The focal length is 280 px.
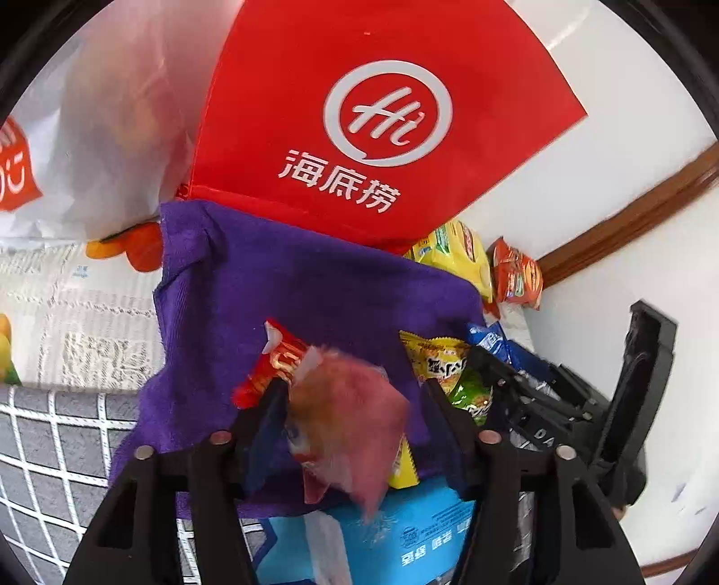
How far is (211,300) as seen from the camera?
18.5cm

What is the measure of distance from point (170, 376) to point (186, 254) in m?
0.081

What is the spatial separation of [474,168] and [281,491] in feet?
0.872

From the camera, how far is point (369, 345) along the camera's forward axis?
253 millimetres

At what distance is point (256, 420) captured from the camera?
0.083m

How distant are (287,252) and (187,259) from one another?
9.1 centimetres

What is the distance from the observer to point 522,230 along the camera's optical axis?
1.472 feet

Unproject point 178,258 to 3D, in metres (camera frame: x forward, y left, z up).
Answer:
(0.154, 0.116, 0.036)

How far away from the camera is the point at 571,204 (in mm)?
369

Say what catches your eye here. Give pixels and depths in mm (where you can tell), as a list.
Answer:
- purple cloth [287,288]: 231 mm
- blurred pink snack packet [346,419]

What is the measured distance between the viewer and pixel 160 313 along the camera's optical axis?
151mm

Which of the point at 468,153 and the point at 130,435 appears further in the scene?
the point at 468,153

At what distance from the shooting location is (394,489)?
16.3 cm

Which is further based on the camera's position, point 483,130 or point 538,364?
point 538,364

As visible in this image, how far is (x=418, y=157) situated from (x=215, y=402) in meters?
0.217

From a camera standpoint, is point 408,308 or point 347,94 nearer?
point 347,94

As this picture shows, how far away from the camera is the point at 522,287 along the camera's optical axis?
463mm

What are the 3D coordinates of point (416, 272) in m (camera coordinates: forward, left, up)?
(0.296, -0.068, 0.044)
